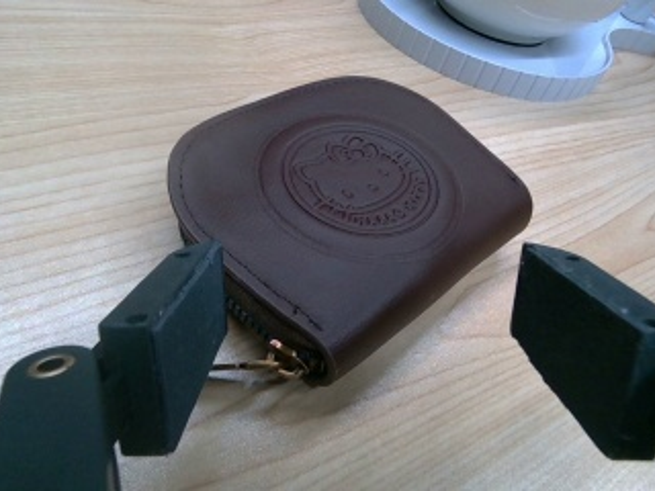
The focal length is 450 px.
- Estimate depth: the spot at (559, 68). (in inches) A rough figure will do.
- 10 inches
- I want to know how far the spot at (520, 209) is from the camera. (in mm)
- 149 millimetres
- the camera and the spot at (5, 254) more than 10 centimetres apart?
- yes
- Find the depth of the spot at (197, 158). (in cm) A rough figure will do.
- 13 centimetres
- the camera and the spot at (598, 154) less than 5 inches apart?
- no
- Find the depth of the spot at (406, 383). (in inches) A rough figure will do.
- 5 inches
